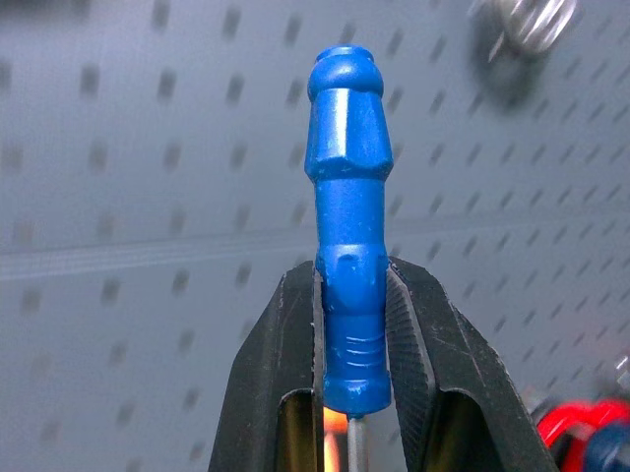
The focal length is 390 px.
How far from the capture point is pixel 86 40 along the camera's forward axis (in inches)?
5.32

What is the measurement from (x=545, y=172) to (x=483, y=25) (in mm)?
94

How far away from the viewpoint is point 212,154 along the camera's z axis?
159mm

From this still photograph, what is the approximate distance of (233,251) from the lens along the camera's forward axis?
0.558 ft

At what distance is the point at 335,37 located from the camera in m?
0.165

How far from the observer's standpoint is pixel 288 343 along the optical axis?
0.068m

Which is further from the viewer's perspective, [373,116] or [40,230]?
[40,230]

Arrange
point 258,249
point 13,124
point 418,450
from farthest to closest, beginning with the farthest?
point 258,249 → point 13,124 → point 418,450

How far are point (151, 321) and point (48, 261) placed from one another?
4.5 cm

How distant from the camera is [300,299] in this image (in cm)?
8.0

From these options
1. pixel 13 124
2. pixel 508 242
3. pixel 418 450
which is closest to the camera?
pixel 418 450

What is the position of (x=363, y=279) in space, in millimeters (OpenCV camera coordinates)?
(11, 10, 91)

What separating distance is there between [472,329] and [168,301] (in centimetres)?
12.9

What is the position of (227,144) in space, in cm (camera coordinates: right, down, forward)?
(-3.6, -3.9, 16.0)

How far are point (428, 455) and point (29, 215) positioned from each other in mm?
151

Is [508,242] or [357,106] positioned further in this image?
[508,242]

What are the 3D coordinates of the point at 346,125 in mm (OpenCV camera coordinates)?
(7, -27, 91)

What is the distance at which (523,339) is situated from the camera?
0.793 ft

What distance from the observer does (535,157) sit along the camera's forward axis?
22.1 centimetres

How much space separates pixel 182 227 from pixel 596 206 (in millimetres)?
255

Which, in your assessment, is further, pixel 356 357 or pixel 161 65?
pixel 161 65

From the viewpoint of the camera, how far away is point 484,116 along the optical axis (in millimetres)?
200

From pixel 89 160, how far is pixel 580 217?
0.275 metres
